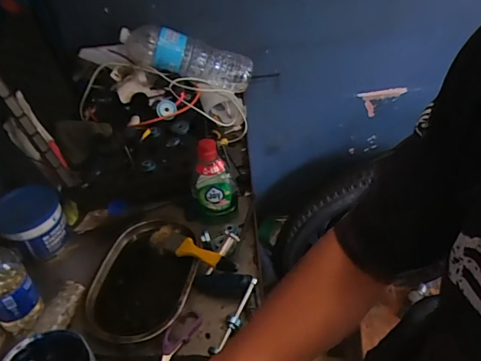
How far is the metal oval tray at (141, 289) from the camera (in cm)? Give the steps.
Edges: (141, 222), (141, 342)
Real size ~ 18.4 cm
Apparent size = 342 - 222 = 120 px
Focal length ~ 410 px
Distance = focal length * real size / apparent size = 410 * 18.4 / 120 = 62.9 cm
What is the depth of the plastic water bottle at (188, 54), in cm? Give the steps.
Edges: (123, 38), (251, 75)
Real size ~ 31.4 cm
Apparent size = sqrt((251 - 123)**2 + (75 - 38)**2) = 133 px
Distance = focal length * real size / apparent size = 410 * 31.4 / 133 = 96.8 cm
